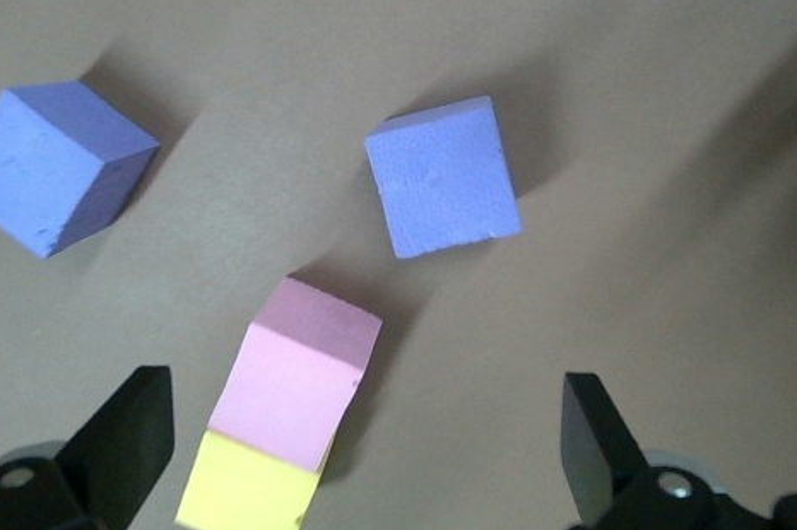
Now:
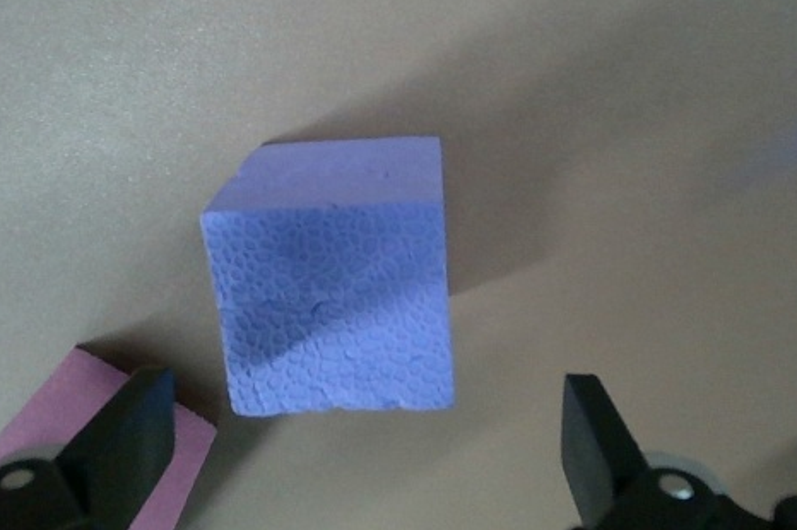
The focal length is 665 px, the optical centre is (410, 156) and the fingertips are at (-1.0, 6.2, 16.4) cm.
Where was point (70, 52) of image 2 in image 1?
[266, 88]
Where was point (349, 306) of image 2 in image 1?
[451, 178]
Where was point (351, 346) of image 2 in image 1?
[456, 201]
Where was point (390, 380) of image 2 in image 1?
[482, 219]
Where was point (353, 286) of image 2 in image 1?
[451, 165]
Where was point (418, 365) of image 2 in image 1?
[495, 207]
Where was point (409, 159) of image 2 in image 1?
[473, 102]
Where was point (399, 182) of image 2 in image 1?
[468, 107]
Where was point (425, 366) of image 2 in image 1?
[500, 207]
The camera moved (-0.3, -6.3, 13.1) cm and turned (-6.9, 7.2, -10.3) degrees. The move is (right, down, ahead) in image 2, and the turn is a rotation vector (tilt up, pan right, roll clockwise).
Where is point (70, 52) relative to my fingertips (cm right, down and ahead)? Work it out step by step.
Match in image 1: (266, 88)
Lens distortion: small
Without the rotation = (266, 88) rotated by (6.9, -7.2, 10.3) degrees = (195, -32)
Shift in x = 195 - 70 = 125 px
Pixels from centre = 195 - 410 = -215 px
Depth = (focal length × move right - pixels from centre × move ahead) / shift = (665 × (-0.3) - (-215) × 13.1) / 125 = (-199.5 - (-2816.5)) / 125 = 2617 / 125 = 20.9 cm
Right of the camera = (x - centre x) × depth / focal length = (70 - 410) × 20.9 / 665 = -10.7 cm
Down from the camera = (y - centre y) × depth / focal length = (52 - 156) × 20.9 / 665 = -3.3 cm
Offset = (right, down, depth) - fingertips = (-10.7, -3.3, 20.9) - (-1.0, 6.2, 16.4) = (-9.7, -9.5, 4.5) cm
Between the fingers? no
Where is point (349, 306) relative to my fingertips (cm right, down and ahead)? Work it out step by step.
Match in image 1: (451, 178)
Lens distortion: small
Without the rotation = (451, 178) rotated by (6.9, -7.2, 10.3) degrees = (370, 98)
Shift in y = 98 - 306 = -208 px
Pixels from centre = 98 - 156 = -58 px
Depth = (focal length × move down - pixels from centre × move ahead) / shift = (665 × (-6.3) - (-58) × 13.1) / (-208) = (-4189.5 - (-759.8)) / (-208) = -3429.7 / (-208) = 16.5 cm
Right of the camera = (x - centre x) × depth / focal length = (349 - 410) × 16.5 / 665 = -1.5 cm
Down from the camera = (y - centre y) × depth / focal length = (306 - 156) × 16.5 / 665 = 3.7 cm
Offset = (right, down, depth) - fingertips = (-1.5, 3.7, 16.5) - (-1.0, 6.2, 16.4) = (-0.5, -2.5, 0.1) cm
Between the fingers? no
